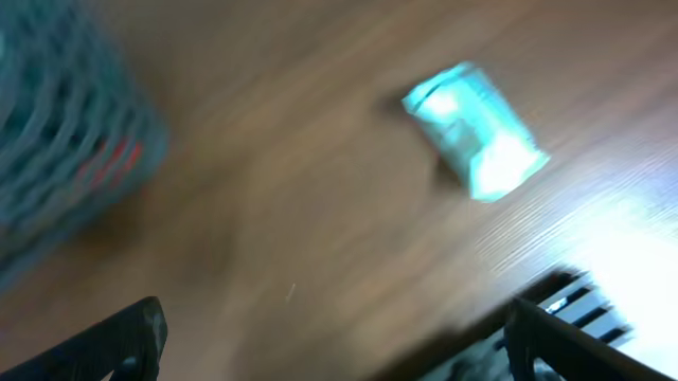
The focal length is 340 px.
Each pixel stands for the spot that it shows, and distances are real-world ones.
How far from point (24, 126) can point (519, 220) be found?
383mm

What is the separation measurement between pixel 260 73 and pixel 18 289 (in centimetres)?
37.3

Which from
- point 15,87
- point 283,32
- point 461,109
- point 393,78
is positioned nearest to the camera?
point 15,87

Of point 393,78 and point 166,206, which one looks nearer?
point 393,78

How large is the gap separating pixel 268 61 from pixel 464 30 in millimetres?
202

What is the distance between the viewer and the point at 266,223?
35.1cm

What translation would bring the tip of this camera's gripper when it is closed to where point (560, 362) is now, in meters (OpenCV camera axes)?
(0.048, 0.002, -0.023)

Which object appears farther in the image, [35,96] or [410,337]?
[410,337]

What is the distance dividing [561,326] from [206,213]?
34.4cm

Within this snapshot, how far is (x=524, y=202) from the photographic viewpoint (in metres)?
0.31

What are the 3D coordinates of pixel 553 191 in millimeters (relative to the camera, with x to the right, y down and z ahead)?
(197, 1, 309)

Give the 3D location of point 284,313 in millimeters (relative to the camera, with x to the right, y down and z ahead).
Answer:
(-51, 122, 339)

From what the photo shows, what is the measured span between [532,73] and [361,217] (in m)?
0.21

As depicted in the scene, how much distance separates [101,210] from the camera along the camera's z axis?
38.0 centimetres

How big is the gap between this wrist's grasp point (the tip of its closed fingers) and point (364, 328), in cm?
25.1

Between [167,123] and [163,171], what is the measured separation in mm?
55

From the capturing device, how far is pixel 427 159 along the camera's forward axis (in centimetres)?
33.0

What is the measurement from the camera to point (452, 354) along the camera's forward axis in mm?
311

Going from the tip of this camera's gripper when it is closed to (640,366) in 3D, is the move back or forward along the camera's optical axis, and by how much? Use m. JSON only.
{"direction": "back", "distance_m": 0.034}

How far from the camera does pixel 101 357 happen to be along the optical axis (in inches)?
2.76

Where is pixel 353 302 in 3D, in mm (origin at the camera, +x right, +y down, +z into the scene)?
(17, 108, 329)

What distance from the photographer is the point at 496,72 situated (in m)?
0.33

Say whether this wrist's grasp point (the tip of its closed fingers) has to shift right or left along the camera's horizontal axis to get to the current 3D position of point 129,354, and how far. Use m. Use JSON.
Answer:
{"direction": "left", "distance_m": 0.048}

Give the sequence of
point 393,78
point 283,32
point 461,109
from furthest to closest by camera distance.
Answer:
1. point 283,32
2. point 393,78
3. point 461,109

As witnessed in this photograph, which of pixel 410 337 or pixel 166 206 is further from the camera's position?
pixel 166 206

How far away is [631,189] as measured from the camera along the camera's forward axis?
298mm

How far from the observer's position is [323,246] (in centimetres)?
33.9
